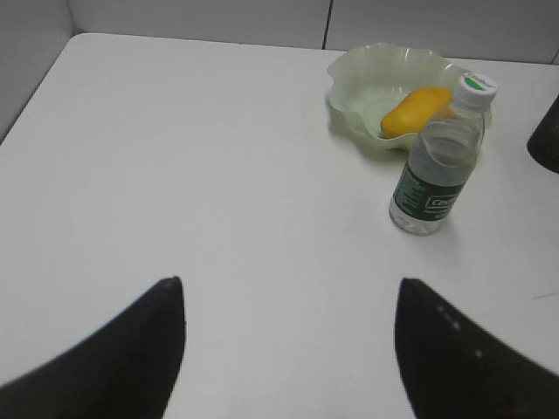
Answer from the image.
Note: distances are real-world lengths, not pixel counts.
Between the spot at (288, 248) and the spot at (79, 380), the distance is 35.8 cm.
Looking through the camera, the spot at (8, 180) is about 45.5 cm away.
The spot at (238, 358) is at a depth of 34.8 cm.
Judging by eye, the spot at (231, 281) is 39.5 cm from the camera.
A string stretched from the spot at (357, 43) to the spot at (238, 358) would measure 53.8 cm.
